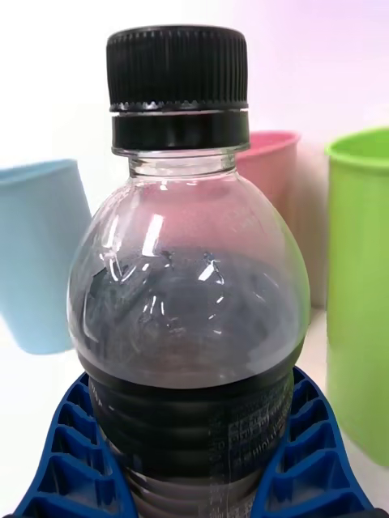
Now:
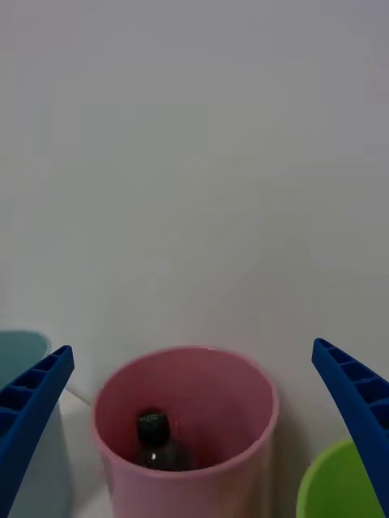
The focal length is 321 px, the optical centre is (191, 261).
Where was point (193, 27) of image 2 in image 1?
out of view
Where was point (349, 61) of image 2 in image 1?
out of view
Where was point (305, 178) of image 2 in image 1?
out of view
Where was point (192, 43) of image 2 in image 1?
out of view
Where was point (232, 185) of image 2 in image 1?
out of view
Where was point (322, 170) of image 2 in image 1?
out of view
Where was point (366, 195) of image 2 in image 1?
out of view
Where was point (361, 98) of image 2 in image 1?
out of view
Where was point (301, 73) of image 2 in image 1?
out of view
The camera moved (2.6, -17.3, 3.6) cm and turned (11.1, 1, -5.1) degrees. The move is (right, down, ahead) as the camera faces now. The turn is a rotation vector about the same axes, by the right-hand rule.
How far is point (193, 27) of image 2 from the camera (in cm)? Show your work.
Match in image 1: out of view, so can't triangulate
Estimated depth: about 28.1 cm
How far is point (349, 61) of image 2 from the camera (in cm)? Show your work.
Match in image 1: out of view, so can't triangulate
Estimated depth: about 21.9 cm
